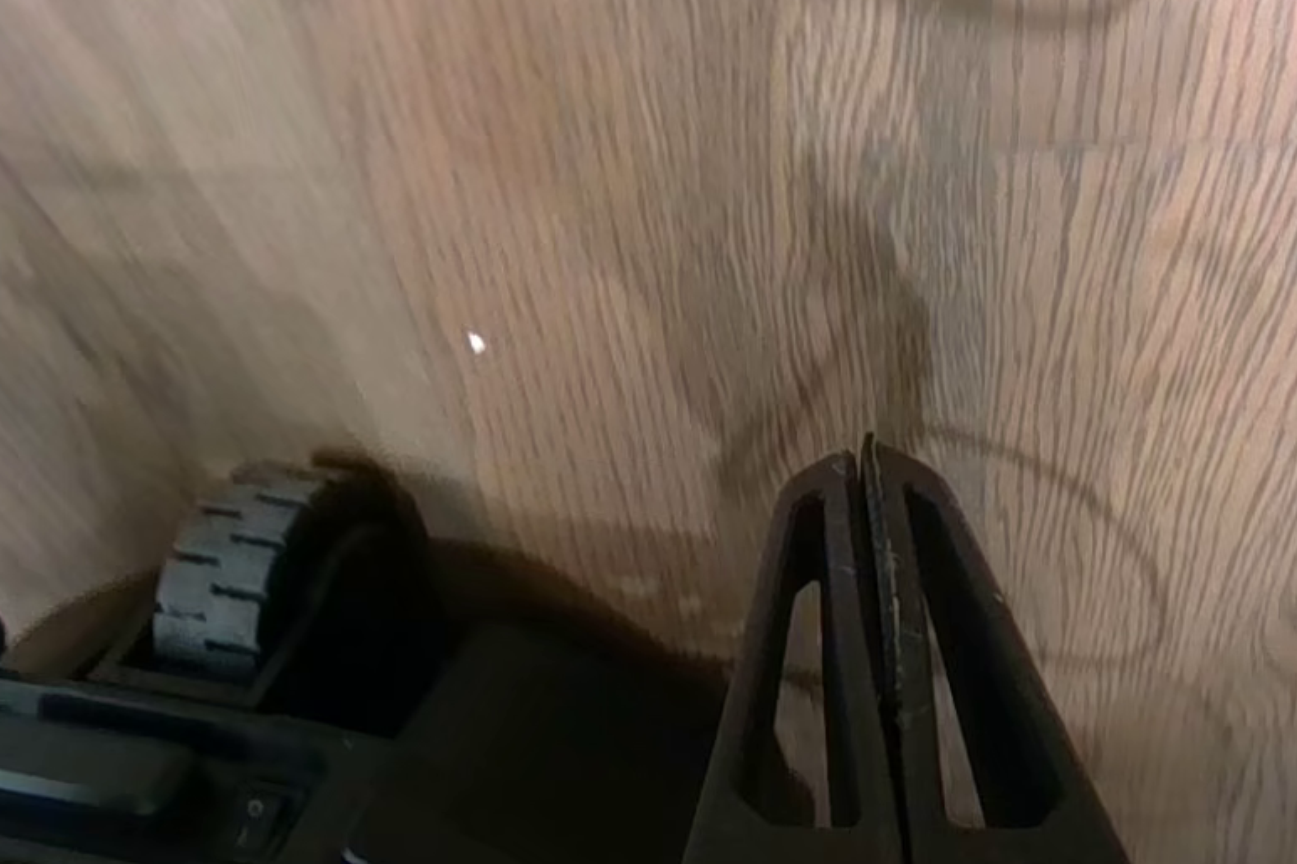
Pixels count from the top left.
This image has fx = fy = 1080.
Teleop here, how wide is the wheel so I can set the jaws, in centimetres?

about 6.2 cm

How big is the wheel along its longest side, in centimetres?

about 10.8 cm

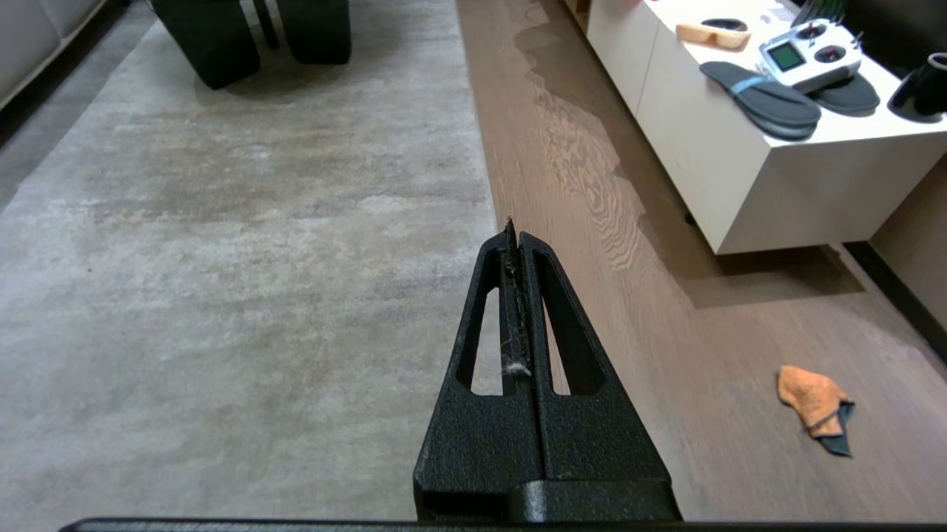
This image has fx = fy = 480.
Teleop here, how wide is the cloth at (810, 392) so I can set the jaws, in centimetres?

about 10.1 cm

